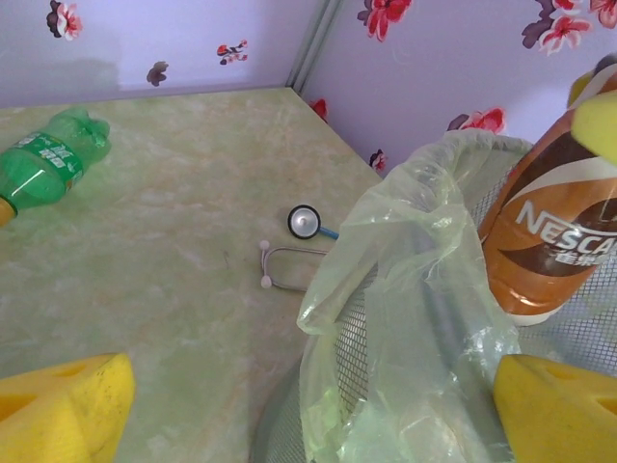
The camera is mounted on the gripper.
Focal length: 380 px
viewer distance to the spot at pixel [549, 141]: 16.8 cm
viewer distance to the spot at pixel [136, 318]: 35.3 cm
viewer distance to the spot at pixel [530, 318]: 20.1 cm
